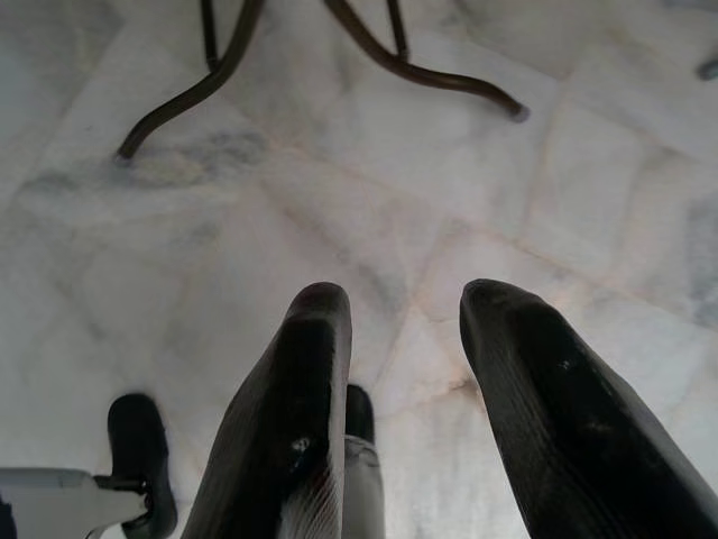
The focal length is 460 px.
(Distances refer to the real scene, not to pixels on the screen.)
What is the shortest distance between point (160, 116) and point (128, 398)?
391 millimetres

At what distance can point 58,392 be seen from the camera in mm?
628

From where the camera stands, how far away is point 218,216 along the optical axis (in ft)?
2.21

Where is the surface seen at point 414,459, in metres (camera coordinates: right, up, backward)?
(0.079, -0.266, -0.604)

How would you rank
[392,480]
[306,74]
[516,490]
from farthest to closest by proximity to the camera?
[306,74] > [392,480] > [516,490]

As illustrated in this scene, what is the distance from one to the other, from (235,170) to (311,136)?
0.13 meters

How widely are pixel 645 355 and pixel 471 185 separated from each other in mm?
345

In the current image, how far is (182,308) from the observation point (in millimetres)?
647

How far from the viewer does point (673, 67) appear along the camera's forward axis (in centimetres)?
81.8

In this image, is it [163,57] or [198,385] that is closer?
[198,385]

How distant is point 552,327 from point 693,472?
24mm

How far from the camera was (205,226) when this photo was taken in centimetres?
67.1

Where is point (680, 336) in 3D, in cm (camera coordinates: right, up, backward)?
(46.3, -10.6, -63.5)

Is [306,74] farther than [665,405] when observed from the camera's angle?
Yes

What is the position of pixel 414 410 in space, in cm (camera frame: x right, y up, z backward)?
(8.1, -20.3, -61.7)

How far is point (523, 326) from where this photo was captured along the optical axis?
71mm

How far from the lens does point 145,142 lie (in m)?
0.71

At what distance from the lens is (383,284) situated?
25.70 inches

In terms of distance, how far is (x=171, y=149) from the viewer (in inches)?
27.68

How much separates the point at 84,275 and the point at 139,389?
0.19 m

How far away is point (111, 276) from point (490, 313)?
0.69 metres

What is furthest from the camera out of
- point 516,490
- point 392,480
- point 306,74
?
point 306,74
